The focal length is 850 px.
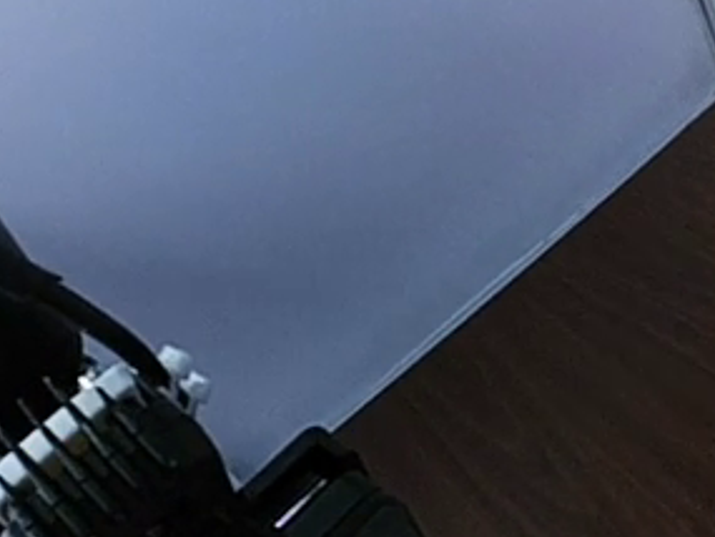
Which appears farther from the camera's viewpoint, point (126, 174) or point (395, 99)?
point (395, 99)

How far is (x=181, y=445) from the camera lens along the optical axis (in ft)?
0.391

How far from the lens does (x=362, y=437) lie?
72.7 cm

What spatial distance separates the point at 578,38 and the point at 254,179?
1.085ft

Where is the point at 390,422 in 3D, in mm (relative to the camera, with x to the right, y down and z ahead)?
(27, 132, 725)

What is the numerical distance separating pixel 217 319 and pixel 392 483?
0.667 ft

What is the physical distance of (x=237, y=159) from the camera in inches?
26.89

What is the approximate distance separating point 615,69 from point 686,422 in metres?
0.385

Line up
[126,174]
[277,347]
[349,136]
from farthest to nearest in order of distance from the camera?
1. [277,347]
2. [349,136]
3. [126,174]

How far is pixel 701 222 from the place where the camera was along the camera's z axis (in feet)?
2.225

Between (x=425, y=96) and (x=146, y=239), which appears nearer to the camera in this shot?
(x=146, y=239)

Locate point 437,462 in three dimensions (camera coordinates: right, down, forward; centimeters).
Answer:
(6.2, 15.4, 66.1)

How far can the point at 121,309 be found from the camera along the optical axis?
0.693m

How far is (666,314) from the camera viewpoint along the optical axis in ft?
2.081

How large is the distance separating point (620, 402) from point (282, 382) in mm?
314

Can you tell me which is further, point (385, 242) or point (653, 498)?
point (385, 242)

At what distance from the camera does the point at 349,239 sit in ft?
2.459

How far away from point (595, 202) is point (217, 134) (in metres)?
0.356

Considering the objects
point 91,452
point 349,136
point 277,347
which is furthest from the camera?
point 277,347

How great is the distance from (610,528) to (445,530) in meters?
0.129

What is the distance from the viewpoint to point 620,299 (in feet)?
2.203

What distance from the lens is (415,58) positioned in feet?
2.324

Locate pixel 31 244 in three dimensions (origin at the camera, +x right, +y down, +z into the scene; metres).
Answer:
(-0.259, -0.017, 0.643)
